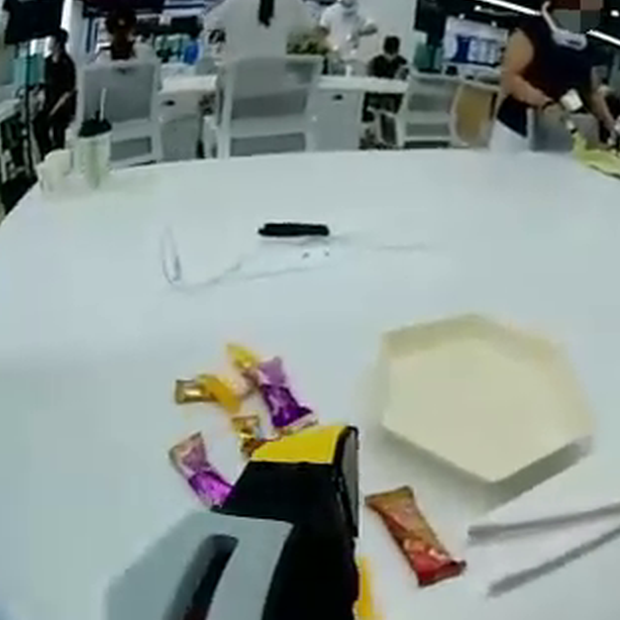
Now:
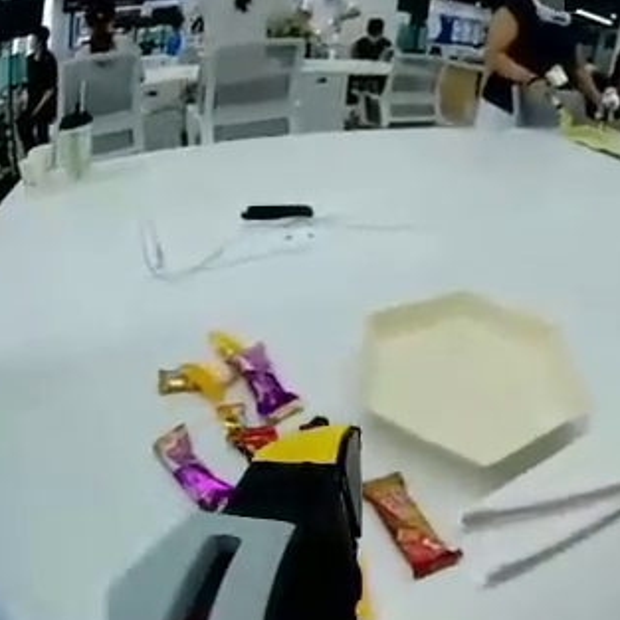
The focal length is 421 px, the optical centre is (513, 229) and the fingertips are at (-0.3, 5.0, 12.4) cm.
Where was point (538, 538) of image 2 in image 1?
[540, 552]
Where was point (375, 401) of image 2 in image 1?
[387, 417]
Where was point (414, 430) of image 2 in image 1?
[425, 446]
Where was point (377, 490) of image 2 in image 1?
[386, 502]
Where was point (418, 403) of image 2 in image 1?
[429, 420]
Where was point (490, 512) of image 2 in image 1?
[495, 525]
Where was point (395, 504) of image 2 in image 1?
[403, 516]
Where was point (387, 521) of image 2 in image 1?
[394, 532]
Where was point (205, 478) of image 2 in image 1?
[218, 485]
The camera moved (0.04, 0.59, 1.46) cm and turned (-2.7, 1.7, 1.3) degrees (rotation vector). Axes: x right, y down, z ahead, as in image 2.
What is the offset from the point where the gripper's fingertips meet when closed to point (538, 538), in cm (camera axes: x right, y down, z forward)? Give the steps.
Same point in image 1: (540, 552)
Lens distortion: too large to triangulate
Estimated depth ≈ 24.1 cm
Right of the camera ≈ 1.7 cm
Down from the camera ≈ 22.0 cm
Offset = (right, down, depth) − fingertips = (1.7, 22.0, 24.1) − (-0.3, 5.0, 12.4) = (2.0, 17.0, 11.7) cm
Would closing now pinch that exact spot? no
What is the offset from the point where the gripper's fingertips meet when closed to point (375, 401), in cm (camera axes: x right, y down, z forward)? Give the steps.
Same point in image 1: (387, 417)
Lens distortion: too large to triangulate
Estimated depth ≈ 32.4 cm
Right of the camera ≈ -11.8 cm
Down from the camera ≈ 14.6 cm
Offset = (right, down, depth) − fingertips = (-11.8, 14.6, 32.4) − (-0.3, 5.0, 12.4) = (-11.5, 9.6, 20.0) cm
Would closing now pinch that exact spot? no
